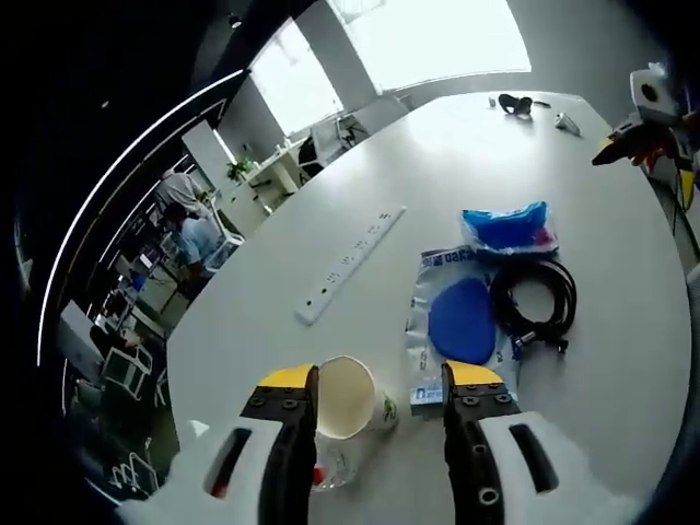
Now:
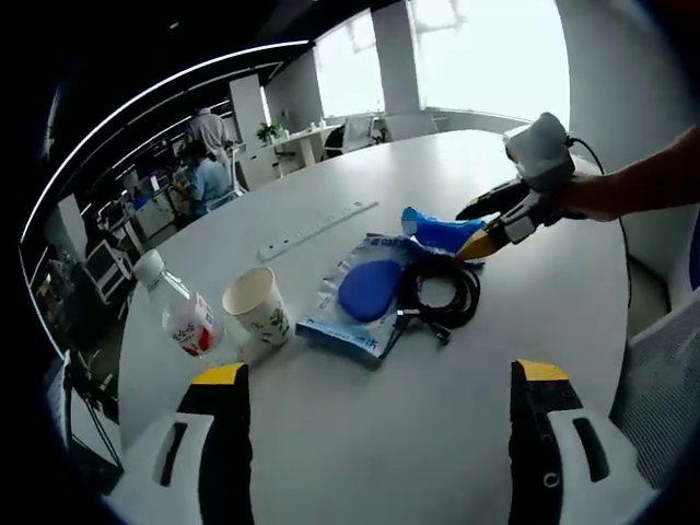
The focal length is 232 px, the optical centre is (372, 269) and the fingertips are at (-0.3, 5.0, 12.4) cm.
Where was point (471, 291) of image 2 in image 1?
[568, 286]
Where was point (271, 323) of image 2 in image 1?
[384, 419]
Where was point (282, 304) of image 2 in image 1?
[379, 386]
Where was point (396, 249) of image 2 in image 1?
[464, 262]
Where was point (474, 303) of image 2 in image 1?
[574, 298]
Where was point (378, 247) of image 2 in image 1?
[444, 266]
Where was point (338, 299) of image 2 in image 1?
[435, 348]
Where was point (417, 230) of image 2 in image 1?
[478, 232]
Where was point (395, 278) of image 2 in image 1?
[485, 299]
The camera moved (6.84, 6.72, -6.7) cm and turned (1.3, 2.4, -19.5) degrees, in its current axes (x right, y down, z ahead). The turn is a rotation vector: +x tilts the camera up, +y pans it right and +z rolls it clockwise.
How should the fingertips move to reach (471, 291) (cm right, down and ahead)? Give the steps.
Same point in image 1: (568, 286)
Lens distortion: too large to triangulate
Depth ~ 27.5 cm
Right of the camera ~ 12.6 cm
Down from the camera ~ 2.8 cm
From the fingertips = (right, down, depth) - fingertips = (12.6, 2.8, 27.5) - (-0.3, 5.0, 12.4) = (12.9, -2.2, 15.1) cm
Between the fingers? no
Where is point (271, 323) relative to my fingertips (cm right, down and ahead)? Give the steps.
Same point in image 1: (384, 419)
Lens distortion: too large to triangulate
Depth ~ 23.2 cm
Right of the camera ~ -11.1 cm
Down from the camera ~ 5.9 cm
From the fingertips = (right, down, depth) - fingertips = (-11.1, 5.9, 23.2) - (-0.3, 5.0, 12.4) = (-10.8, 0.9, 10.8) cm
Between the fingers? no
